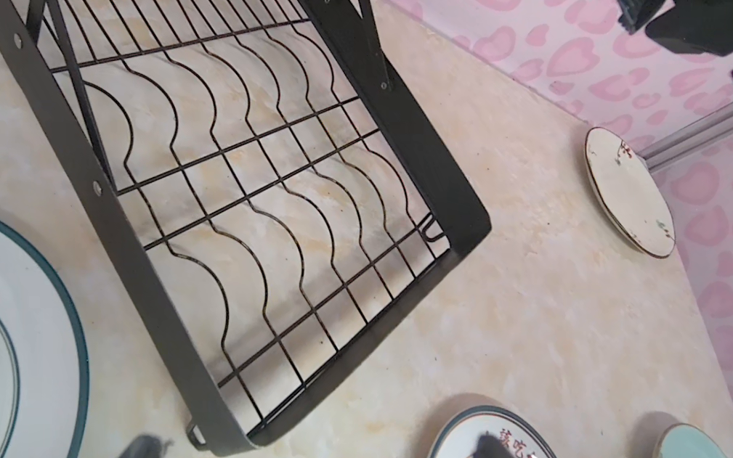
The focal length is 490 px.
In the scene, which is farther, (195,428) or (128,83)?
(128,83)

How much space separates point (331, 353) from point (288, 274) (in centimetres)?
6.1

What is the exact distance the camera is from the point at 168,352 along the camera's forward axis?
0.26 metres

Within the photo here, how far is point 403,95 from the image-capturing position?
1.453 feet

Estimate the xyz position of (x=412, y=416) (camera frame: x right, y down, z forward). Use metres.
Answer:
(0.033, 0.135, 0.398)

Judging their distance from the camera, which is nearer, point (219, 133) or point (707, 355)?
point (219, 133)

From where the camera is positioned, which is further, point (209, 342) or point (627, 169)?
point (627, 169)

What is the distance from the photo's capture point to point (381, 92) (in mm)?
454

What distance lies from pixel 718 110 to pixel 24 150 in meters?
0.99

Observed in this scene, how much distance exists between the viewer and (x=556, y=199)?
0.67 m

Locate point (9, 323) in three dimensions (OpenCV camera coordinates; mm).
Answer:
(-191, 47, 245)

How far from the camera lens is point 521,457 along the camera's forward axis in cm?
44.3

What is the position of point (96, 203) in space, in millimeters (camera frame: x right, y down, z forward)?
(-151, -13, 257)

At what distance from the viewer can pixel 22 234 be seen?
0.27 m

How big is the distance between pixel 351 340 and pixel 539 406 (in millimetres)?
233

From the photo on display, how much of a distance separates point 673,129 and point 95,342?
3.125 feet

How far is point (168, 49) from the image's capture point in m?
0.35

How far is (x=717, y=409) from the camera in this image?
703mm

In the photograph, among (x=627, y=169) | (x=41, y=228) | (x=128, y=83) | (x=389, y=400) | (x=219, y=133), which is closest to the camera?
(x=41, y=228)

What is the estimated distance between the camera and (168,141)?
1.056 feet

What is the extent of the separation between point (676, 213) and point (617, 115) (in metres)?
0.19

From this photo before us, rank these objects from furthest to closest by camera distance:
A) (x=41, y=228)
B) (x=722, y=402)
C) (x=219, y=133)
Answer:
(x=722, y=402), (x=219, y=133), (x=41, y=228)

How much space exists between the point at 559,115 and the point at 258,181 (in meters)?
0.58
